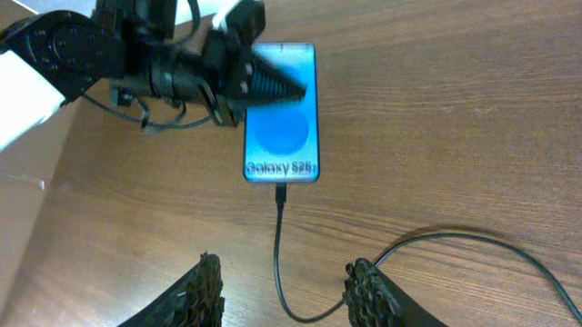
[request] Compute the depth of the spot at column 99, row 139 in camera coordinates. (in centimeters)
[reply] 73 centimeters
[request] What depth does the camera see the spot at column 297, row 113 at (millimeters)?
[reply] 314 millimeters
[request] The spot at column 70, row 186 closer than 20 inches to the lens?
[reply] nope
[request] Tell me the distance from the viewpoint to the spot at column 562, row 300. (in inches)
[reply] 10 inches
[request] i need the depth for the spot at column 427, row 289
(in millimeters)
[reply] 300 millimeters
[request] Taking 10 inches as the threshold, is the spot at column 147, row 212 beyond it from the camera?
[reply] yep
